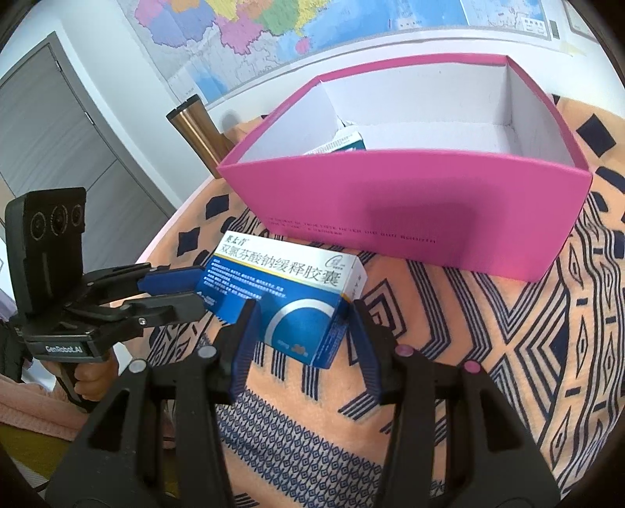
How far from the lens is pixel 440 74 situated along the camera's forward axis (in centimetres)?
21.0

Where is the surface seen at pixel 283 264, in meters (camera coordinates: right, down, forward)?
(-0.011, 0.011, 0.135)

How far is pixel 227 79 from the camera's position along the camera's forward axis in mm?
443

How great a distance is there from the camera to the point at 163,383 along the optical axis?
6.1 cm

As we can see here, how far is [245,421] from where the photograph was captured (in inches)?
5.84

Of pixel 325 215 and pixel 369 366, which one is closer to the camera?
pixel 369 366

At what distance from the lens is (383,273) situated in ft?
0.616

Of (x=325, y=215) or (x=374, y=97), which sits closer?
(x=325, y=215)

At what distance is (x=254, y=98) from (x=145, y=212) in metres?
1.101

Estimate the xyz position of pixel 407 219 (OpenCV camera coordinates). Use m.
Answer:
(0.068, -0.017, 0.146)

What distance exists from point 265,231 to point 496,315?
251 millimetres

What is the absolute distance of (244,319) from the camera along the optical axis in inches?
3.75

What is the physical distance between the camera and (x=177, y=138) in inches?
30.83

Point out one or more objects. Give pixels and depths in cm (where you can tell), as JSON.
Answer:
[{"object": "copper tumbler", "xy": [195, 128], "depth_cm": 41.6}, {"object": "open pink box", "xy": [410, 210], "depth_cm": 13.9}, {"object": "orange cloth", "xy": [508, 332]}]

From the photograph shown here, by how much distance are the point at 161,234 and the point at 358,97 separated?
46.1 cm

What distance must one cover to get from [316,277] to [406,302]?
0.085 metres

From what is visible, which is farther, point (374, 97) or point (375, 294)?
point (374, 97)

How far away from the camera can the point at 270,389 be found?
0.161m
